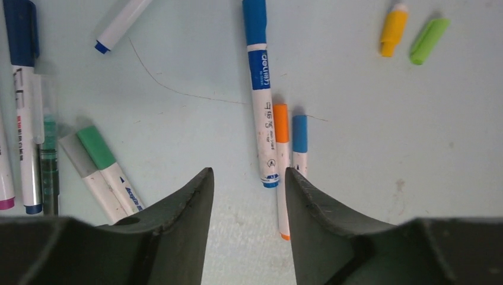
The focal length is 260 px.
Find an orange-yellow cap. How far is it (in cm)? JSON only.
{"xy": [280, 108], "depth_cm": 20.3}
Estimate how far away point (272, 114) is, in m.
0.198
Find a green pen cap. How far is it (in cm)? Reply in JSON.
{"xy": [432, 32], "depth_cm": 22.1}
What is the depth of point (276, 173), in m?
0.210
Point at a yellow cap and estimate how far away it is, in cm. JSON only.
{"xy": [395, 22], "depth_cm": 20.8}
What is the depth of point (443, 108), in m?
0.252
